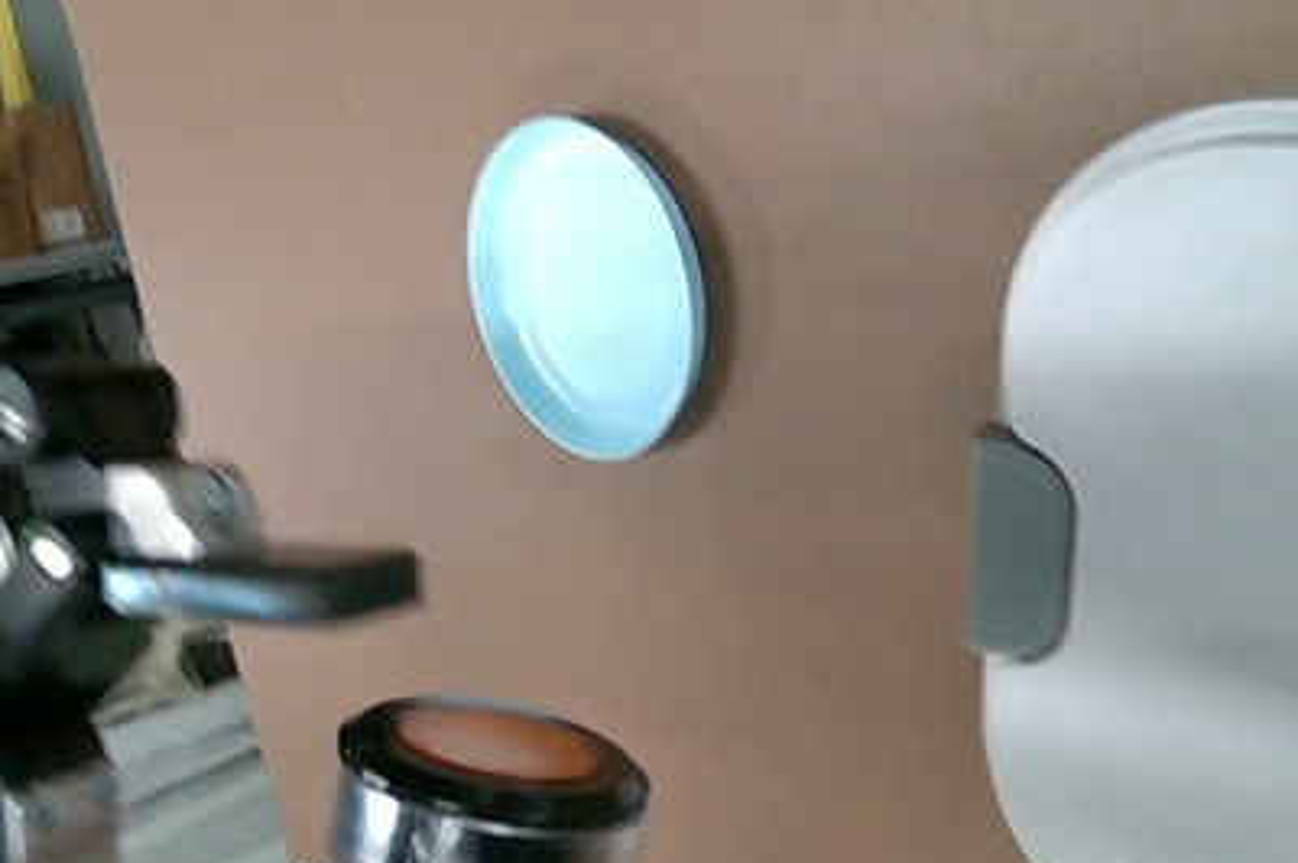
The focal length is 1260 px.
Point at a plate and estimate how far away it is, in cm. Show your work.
Pixel: (588, 287)
Edges: (549, 119), (625, 458)
Span in the image = √((625 - 549)² + (458 - 119)²) = 347 px
True span ≈ 18.3 cm
Distance from the camera = focal length × true span / span in the image = 1260 × 18.3 / 347 = 66.4 cm
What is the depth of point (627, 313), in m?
0.663
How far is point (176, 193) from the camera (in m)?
1.088
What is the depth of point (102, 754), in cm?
24.5
